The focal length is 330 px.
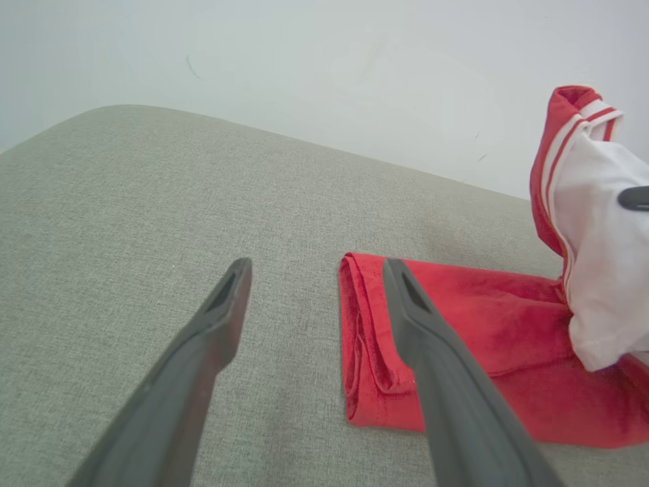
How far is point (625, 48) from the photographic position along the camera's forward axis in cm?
52.3

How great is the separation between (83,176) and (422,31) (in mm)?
524

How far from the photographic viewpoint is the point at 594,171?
172 mm

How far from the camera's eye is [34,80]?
0.566 meters

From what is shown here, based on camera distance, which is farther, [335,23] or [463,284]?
[335,23]

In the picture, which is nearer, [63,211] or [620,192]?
[620,192]

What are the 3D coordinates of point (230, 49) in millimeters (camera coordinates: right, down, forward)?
(-159, -328, 535)

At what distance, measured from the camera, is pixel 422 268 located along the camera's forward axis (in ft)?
0.851

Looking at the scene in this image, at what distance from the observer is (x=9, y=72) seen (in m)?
0.557

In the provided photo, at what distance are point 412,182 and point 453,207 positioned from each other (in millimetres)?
61

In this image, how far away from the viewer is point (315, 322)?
0.215 metres

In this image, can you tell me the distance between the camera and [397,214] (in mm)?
335

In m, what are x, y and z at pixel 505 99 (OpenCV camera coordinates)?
(0.320, -0.257, 0.580)

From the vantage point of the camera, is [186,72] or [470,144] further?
[470,144]

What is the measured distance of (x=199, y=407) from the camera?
68mm

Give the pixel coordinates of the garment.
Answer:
[489, 325]

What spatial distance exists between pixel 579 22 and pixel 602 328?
57.4 cm

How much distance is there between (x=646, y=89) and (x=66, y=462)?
88.7cm
